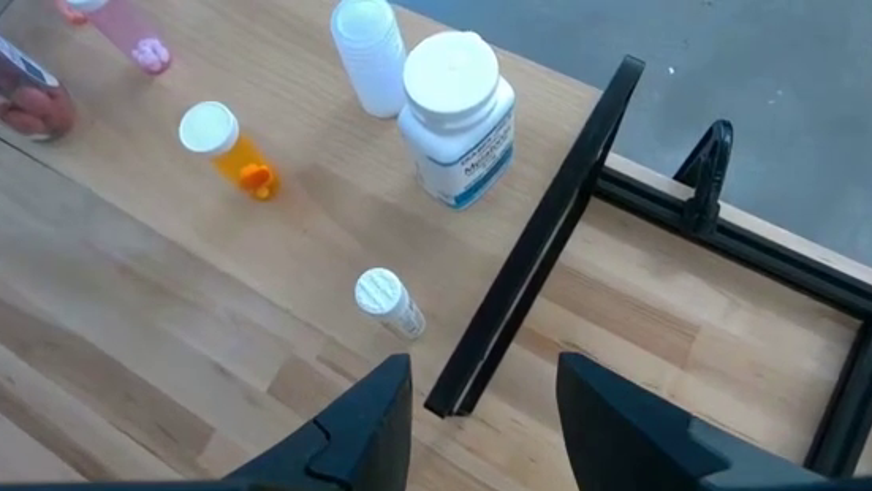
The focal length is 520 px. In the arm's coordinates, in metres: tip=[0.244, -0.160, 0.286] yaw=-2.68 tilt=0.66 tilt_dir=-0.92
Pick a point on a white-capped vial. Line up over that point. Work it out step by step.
White-capped vial: at (386, 301)
Going straight down, the gripper lands at: (512, 424)
Error right in the image ≈ -0.043 m
Error up in the image ≈ 0.038 m
Image right, in the arm's axes = (cos(yaw), sin(yaw)) = (cos(-2.68), sin(-2.68)) = (-0.895, -0.445)
Image up, in the arm's axes = (-sin(yaw), cos(yaw)) = (0.445, -0.895)
Move = error right · image right + error up · image up = -0.043 · (-0.895, -0.445) + 0.038 · (0.445, -0.895) = (0.055, -0.015) m
Target = tip + move = (0.244, -0.160) + (0.055, -0.015) = (0.299, -0.175) m
Distance to move = √(0.055² + (-0.015)²) = 0.057 m
Already lined up (within 0.02 m)? 0.057 ≥ 0.02, so no
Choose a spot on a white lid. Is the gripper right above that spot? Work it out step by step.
White lid: at (209, 127)
Going straight down, the gripper lands at: (512, 424)
Error right in the image ≈ -0.133 m
Error up in the image ≈ 0.126 m
Image right, in the arm's axes = (cos(yaw), sin(yaw)) = (cos(-2.68), sin(-2.68)) = (-0.895, -0.445)
Image up, in the arm's axes = (-sin(yaw), cos(yaw)) = (0.445, -0.895)
Move = error right · image right + error up · image up = -0.133 · (-0.895, -0.445) + 0.126 · (0.445, -0.895) = (0.175, -0.054) m
Target = tip + move = (0.244, -0.160) + (0.175, -0.054) = (0.419, -0.214) m
Distance to move = √(0.175² + (-0.054)²) = 0.183 m
Lined up (within 0.02 m)? 0.183 ≥ 0.02, so no
